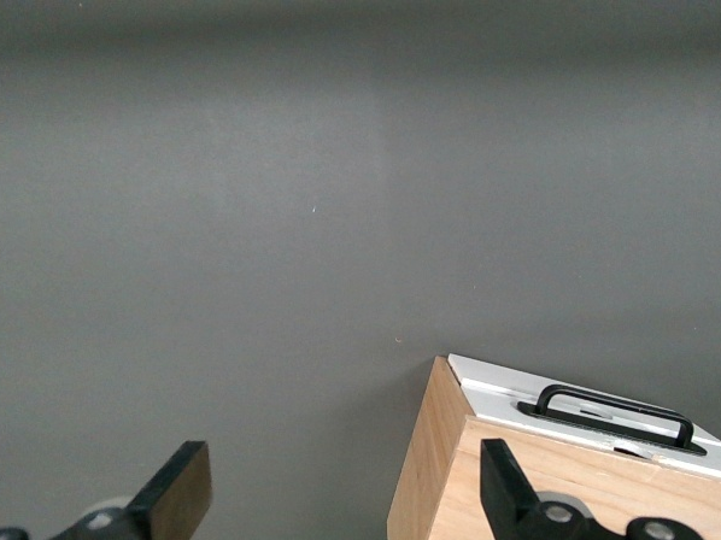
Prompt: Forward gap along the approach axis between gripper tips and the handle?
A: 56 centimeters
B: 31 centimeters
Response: B

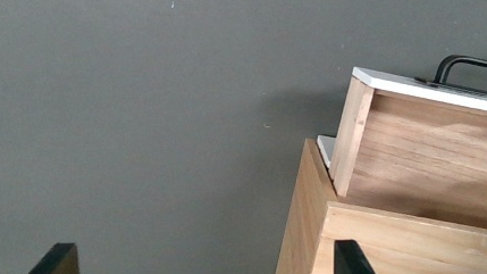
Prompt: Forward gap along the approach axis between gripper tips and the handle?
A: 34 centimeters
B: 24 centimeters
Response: A

